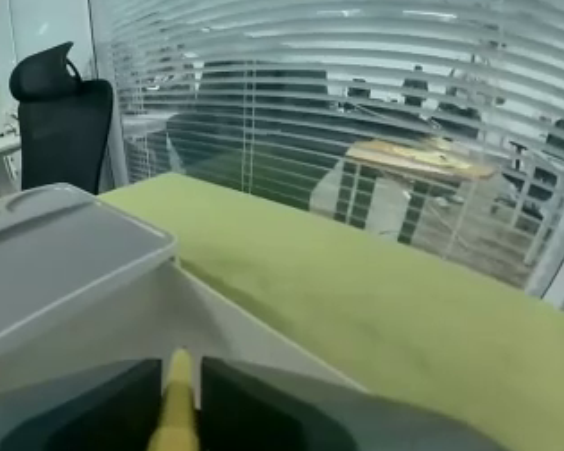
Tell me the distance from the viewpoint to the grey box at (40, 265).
Around 0.142 m.
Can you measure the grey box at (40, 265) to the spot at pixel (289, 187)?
Around 0.423 m.
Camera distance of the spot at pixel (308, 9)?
Around 0.359 m.
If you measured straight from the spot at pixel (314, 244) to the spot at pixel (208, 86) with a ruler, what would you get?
Around 0.378 m.
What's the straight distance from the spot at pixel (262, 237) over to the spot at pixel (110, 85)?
Around 0.607 m.
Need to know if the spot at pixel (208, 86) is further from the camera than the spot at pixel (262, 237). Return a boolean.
True
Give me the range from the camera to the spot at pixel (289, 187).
Around 0.508 m.
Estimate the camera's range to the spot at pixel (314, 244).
Around 0.381 m.
